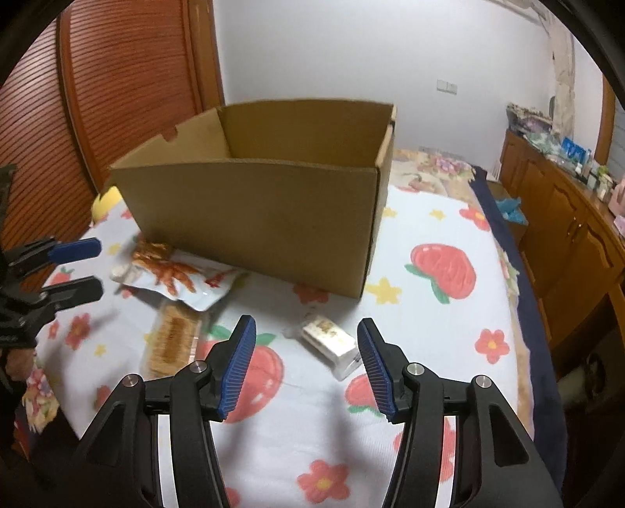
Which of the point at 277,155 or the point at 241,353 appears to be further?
the point at 277,155

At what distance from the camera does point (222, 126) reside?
14.67 inches

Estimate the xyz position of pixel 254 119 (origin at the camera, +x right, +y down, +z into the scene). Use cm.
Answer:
(-8.6, -23.2, 34.7)

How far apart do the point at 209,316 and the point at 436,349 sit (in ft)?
0.648

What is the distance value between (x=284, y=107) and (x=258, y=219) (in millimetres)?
250

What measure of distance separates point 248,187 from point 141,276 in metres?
0.172

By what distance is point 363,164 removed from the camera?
340mm

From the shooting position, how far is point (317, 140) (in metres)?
0.338

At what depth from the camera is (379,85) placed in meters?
1.455

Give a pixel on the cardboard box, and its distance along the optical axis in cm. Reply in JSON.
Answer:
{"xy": [273, 218], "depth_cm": 16.8}

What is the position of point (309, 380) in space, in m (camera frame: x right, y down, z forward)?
(0.002, 0.089, 0.160)

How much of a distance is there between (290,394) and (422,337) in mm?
113

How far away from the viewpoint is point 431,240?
249 millimetres

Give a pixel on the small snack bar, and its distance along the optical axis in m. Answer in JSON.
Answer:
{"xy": [330, 342], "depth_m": 0.165}

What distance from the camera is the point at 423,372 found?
0.233 feet

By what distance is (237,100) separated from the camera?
1.861m

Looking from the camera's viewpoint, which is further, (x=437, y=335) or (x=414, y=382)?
(x=437, y=335)

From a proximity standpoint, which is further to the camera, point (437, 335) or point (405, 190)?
point (405, 190)

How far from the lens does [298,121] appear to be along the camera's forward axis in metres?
0.327

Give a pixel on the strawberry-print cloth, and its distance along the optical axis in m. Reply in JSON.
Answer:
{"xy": [429, 332], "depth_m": 0.175}
